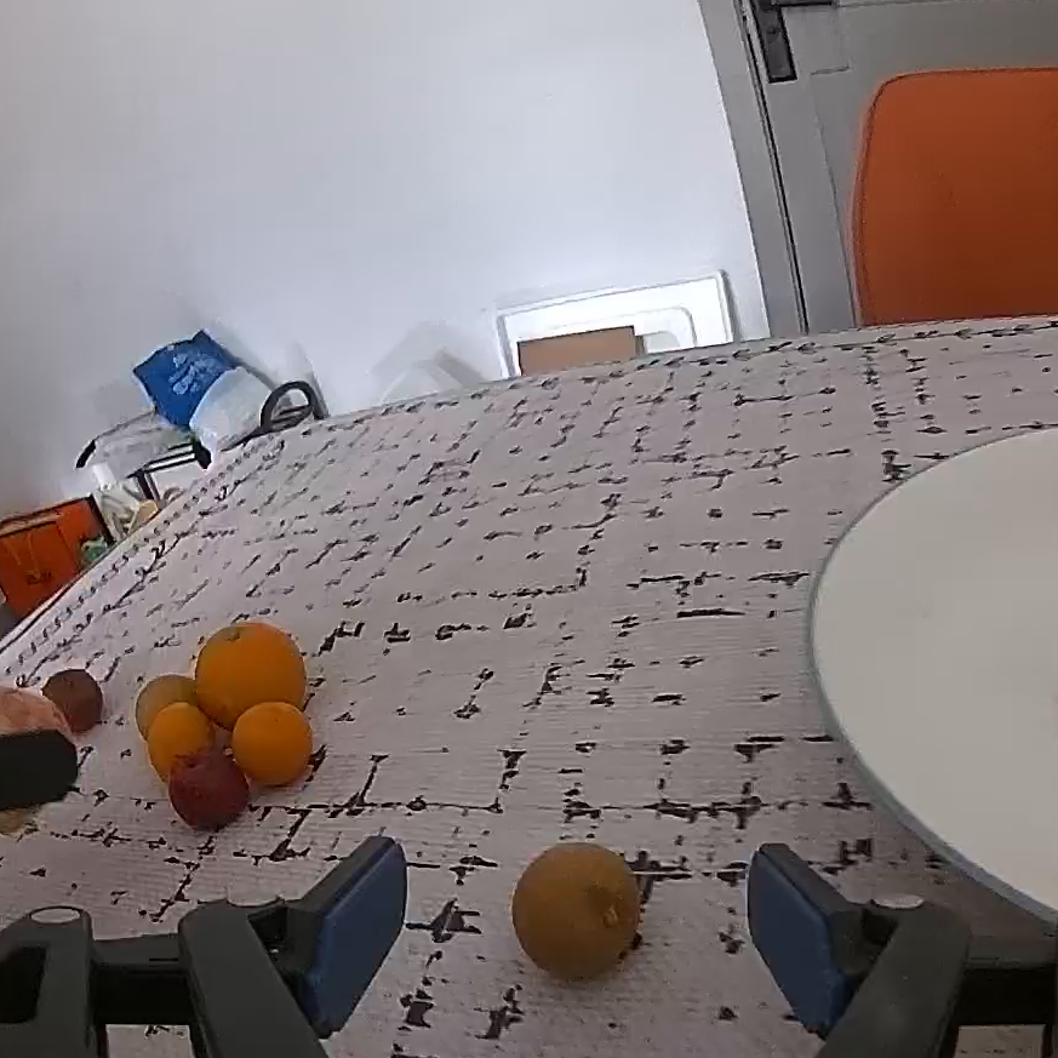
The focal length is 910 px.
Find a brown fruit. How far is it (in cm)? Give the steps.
Position in the image: (577, 909)
Endpoints: (576, 842), (576, 982)
Span in the image = 982 - 842 = 140 px
Physical span: about 2.9 cm
Depth = focal length * physical span / span in the image = 910 * 2.9 / 140 = 18.9 cm
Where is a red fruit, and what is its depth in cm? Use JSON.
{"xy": [207, 788], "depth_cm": 24.4}
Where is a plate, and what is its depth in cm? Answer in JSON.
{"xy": [971, 545], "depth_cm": 23.4}
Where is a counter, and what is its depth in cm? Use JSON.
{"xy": [607, 521], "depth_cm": 34.0}
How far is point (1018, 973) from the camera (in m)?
0.078
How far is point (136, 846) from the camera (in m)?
0.252
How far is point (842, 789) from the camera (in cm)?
20.5
